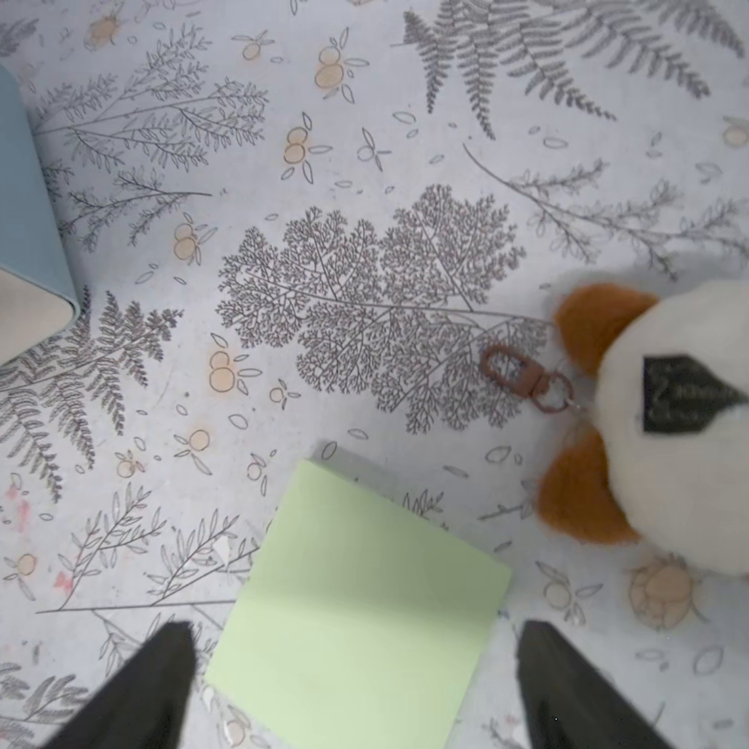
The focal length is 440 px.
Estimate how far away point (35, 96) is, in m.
0.232
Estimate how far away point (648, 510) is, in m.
0.116
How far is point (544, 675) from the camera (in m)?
0.084
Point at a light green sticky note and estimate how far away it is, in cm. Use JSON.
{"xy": [363, 614], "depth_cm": 14.8}
